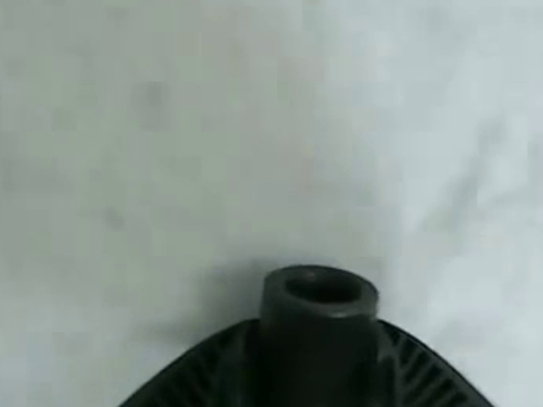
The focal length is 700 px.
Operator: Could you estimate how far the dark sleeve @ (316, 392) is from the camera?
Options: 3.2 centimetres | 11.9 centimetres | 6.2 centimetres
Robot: 11.9 centimetres
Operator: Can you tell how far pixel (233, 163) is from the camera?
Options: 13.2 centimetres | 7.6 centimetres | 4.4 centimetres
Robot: 13.2 centimetres
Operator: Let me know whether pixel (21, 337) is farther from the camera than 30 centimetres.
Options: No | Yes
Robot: No
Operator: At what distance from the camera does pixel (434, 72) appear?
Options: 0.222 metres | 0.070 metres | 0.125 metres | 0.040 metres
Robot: 0.125 metres
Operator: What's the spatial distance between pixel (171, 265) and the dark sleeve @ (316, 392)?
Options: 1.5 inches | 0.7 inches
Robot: 1.5 inches
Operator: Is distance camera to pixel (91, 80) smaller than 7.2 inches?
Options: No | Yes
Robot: Yes
